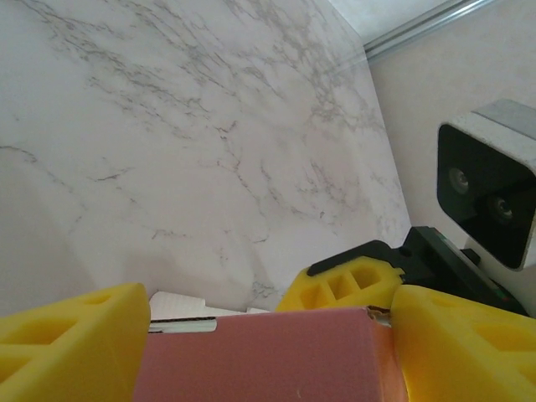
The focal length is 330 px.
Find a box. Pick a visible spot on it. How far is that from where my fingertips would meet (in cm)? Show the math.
Where the fingertips would meet: at (270, 301), depth ~ 9.5 cm
Box: at (316, 355), depth ~ 7.6 cm
Ahead = object depth - fingertip depth = 7.6 - 9.5 = -1.9 cm
Right of the fingertips ~ 1.1 cm
Down from the fingertips ~ 0.6 cm
Straight-line distance = sqrt(ahead**2 + right**2 + down**2) = sqrt((-1.9)**2 + 1.1**2 + 0.6**2) = 2.3 cm
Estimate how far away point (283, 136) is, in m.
0.337
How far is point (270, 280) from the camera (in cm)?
26.1
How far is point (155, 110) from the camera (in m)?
0.208
